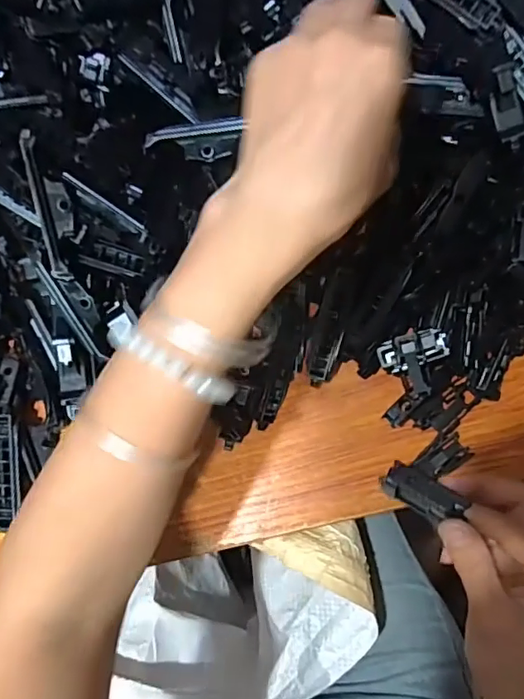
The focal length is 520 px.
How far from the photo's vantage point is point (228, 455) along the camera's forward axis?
35.1 cm

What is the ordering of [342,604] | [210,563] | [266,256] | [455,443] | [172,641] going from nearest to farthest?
[266,256]
[455,443]
[342,604]
[172,641]
[210,563]

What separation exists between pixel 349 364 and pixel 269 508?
0.11 metres

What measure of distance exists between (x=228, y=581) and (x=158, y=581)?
12.0 cm

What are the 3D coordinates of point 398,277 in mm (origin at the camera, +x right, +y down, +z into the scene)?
(87, -44, 333)

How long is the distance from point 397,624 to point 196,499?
8.30 inches

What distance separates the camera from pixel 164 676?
428mm

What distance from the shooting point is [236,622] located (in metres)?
0.55

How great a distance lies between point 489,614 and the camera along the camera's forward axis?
234mm

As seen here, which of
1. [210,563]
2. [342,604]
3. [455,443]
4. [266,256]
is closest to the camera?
[266,256]

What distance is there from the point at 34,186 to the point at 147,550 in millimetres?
214

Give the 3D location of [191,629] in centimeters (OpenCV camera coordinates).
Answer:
(-6.4, 25.7, 45.4)

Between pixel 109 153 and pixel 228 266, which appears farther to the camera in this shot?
pixel 109 153

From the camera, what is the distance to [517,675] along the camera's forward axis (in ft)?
0.74

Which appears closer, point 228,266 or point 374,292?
point 228,266

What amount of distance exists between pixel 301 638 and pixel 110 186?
1.110ft

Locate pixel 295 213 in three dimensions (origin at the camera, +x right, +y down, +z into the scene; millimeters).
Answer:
(15, -56, 229)

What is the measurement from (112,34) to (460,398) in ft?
0.98

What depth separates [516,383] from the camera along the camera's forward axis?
34.4cm

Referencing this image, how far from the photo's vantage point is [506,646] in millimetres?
228

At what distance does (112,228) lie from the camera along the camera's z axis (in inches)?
13.50

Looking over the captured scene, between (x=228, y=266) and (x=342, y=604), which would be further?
(x=342, y=604)

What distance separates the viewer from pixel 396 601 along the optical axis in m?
0.41
